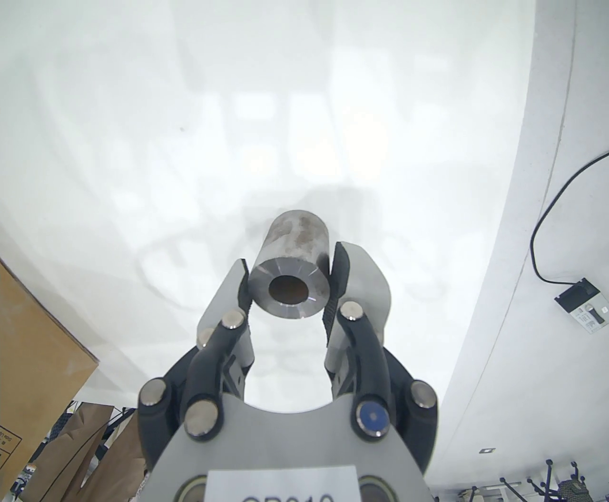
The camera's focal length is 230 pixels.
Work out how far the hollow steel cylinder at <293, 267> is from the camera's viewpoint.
The distance from the camera to the hollow steel cylinder at <293, 267> comes out to 9.7 cm.

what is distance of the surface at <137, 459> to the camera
From the lens, the surface at <137, 459> is about 76.6 cm away.

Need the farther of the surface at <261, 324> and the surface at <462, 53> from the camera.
For the surface at <261, 324> versus the surface at <462, 53>, the deeper object is the surface at <261, 324>.

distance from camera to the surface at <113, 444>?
The distance from the camera to the surface at <113, 444> is 78.6 cm.

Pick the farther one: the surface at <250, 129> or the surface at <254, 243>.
In terms of distance to the camera, between the surface at <250, 129> and the surface at <254, 243> the larger belongs to the surface at <254, 243>.

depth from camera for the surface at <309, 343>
The camera is separated from the surface at <309, 343> by 20.9 cm.

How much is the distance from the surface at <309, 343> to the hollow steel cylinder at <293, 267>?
A string stretched from the surface at <309, 343> to the hollow steel cylinder at <293, 267> would measure 13.6 cm.

